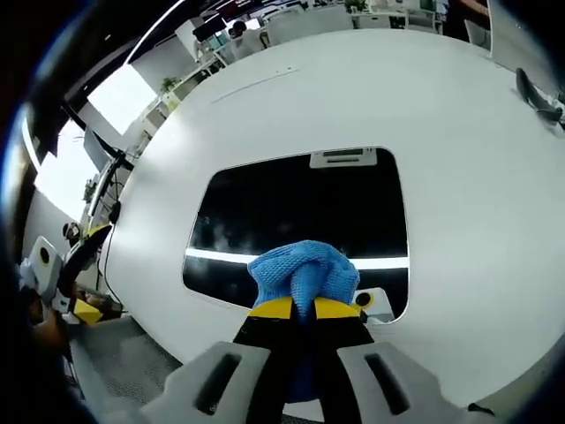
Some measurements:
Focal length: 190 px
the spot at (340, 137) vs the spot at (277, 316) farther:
The spot at (340, 137).
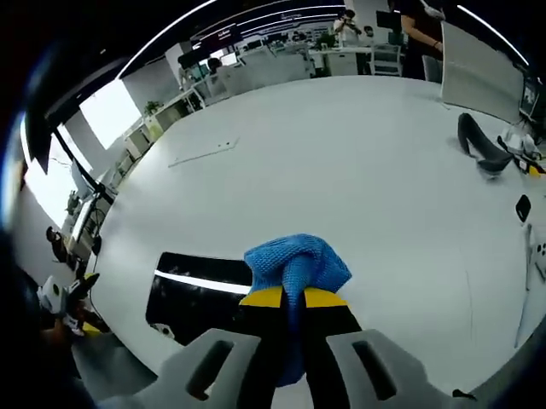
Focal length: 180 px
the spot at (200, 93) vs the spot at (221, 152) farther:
The spot at (200, 93).
